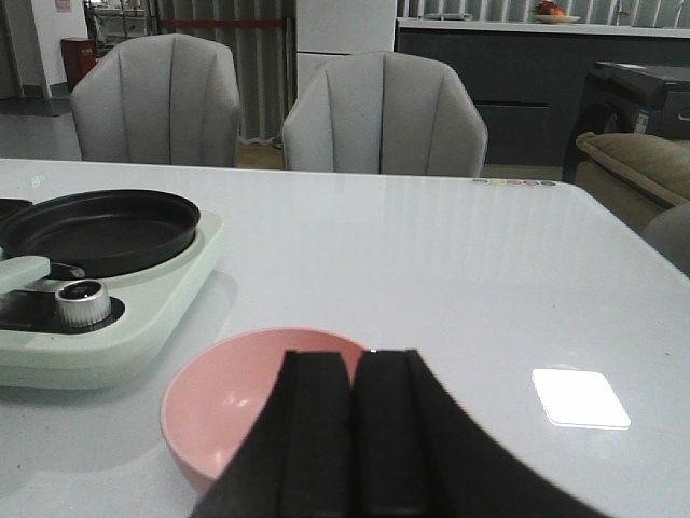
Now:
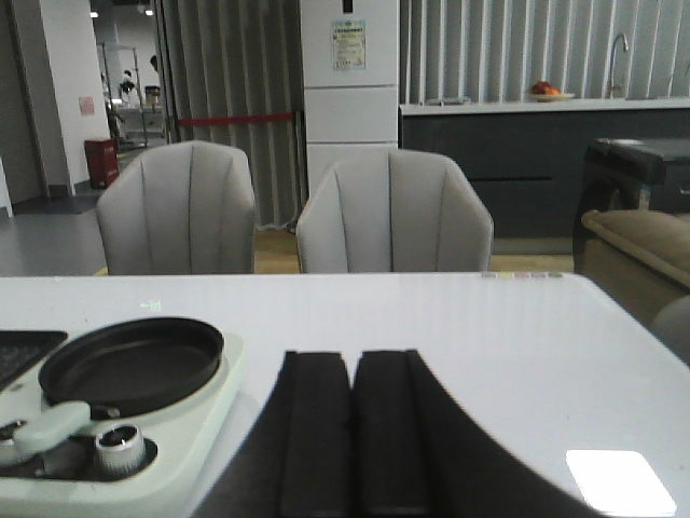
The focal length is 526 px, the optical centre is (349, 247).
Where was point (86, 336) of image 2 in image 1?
[51, 202]
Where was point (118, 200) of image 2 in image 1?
[93, 91]
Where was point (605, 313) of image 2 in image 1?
[596, 220]
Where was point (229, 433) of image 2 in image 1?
[203, 306]
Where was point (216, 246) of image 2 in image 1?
[197, 148]
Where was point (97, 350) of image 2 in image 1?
[63, 216]
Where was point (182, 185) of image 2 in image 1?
[162, 79]
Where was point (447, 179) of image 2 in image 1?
[444, 86]
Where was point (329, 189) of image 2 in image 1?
[318, 89]
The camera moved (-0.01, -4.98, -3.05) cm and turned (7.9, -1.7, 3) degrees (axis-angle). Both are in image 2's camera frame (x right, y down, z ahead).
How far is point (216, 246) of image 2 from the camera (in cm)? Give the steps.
Same point in image 1: (197, 148)
Lens distortion: small
Without the rotation = (197, 148) rotated by (-7.9, 1.7, -3) degrees = (213, 230)
Disparity in y = 230 − 246 = -16 px
Pixels from centre = 230 − 247 = -17 px
Depth = (focal length × move down − pixels from centre × move ahead) / disparity = (526 × (-4.98) − (-17) × (-3.05)) / (-16) = (-2619.48 − 51.85) / (-16) = -2671.33 / (-16) = 167.0 cm
